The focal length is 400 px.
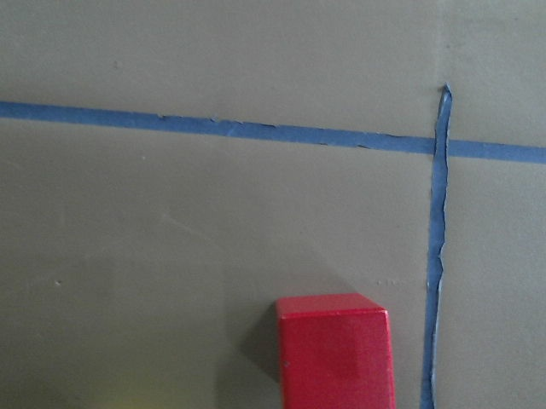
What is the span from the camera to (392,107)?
0.235m

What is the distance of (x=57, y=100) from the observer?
229mm

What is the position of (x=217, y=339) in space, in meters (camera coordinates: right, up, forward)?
(-0.031, -0.074, 0.220)

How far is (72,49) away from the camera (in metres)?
0.231

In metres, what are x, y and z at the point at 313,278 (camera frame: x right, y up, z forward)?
(0.023, -0.041, 0.225)

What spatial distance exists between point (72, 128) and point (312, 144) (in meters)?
0.138

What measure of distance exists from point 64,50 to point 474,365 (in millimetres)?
298

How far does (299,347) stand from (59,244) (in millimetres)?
145

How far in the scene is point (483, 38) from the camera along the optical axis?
242 millimetres

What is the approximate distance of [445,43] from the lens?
0.788ft

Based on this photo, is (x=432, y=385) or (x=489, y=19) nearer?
(x=432, y=385)

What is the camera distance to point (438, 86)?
23.8cm

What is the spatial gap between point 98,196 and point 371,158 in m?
0.158

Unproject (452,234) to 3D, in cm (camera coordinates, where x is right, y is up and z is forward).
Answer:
(10.4, -1.6, 23.0)

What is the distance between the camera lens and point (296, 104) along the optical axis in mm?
233

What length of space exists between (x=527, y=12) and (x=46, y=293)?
1.086ft

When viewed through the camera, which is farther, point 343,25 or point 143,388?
point 343,25

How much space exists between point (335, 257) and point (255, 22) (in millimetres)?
147

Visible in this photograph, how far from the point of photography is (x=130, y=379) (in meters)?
0.217

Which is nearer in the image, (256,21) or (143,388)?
(143,388)

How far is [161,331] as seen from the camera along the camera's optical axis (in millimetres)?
220
